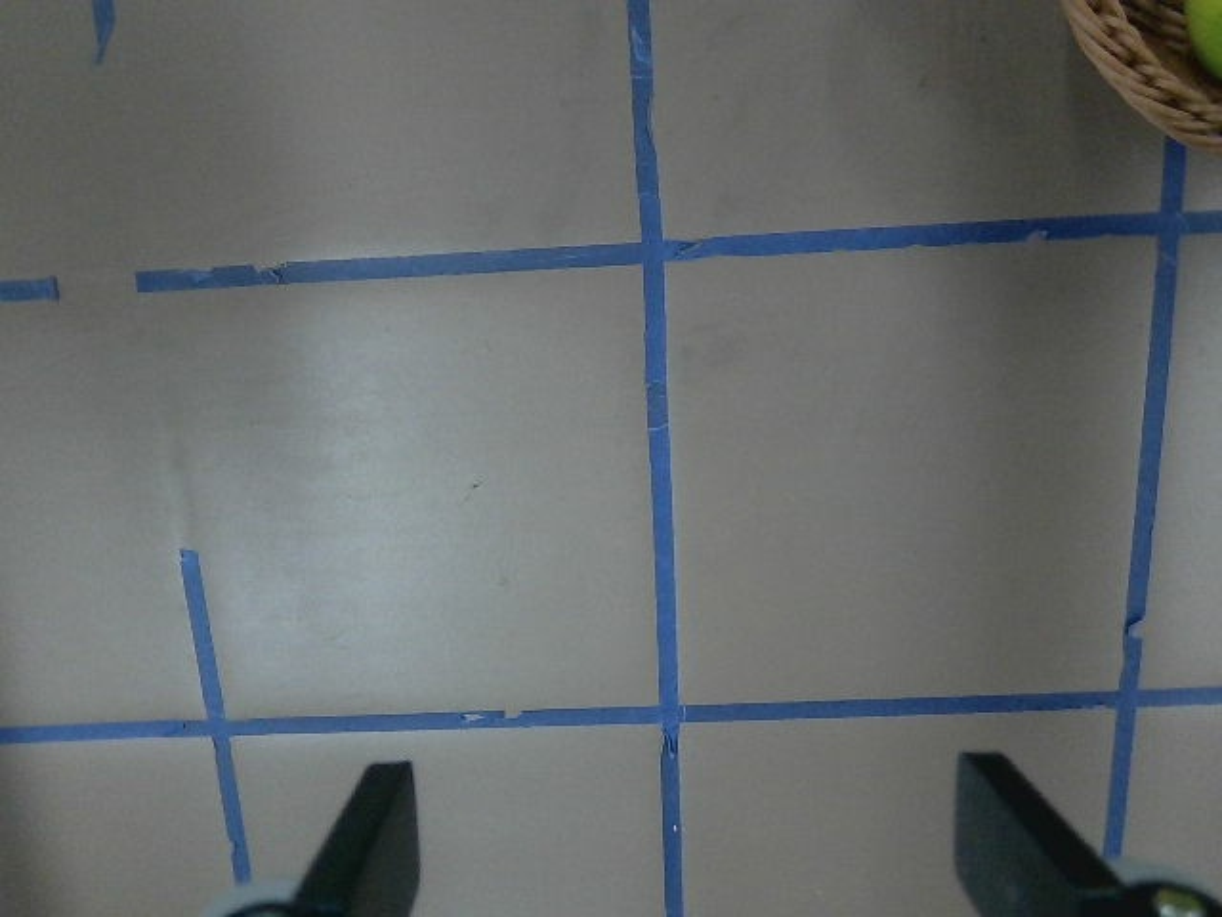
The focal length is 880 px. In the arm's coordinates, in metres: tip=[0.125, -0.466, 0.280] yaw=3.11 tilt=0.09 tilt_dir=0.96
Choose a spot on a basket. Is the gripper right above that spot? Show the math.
Basket: pixel (1135, 39)
Where the gripper would land: (669, 480)
Gap right in the image ~ 0.170 m
Gap up in the image ~ 0.177 m
Image right, in the arm's axes = (cos(yaw), sin(yaw)) = (cos(3.11), sin(3.11)) = (-1.000, 0.032)
Image up, in the arm's axes = (-sin(yaw), cos(yaw)) = (-0.032, -1.000)
Move = gap right * image right + gap up * image up = 0.170 * (-1.000, 0.032) + 0.177 * (-0.032, -1.000) = (-0.176, -0.172) m
Goal = tip + move = (0.125, -0.466) + (-0.176, -0.172) = (-0.051, -0.638) m
Length of the move = sqrt((-0.176)**2 + (-0.172)**2) = 0.246 m
Lined up (within 0.02 m)? 0.246 >= 0.02, so no
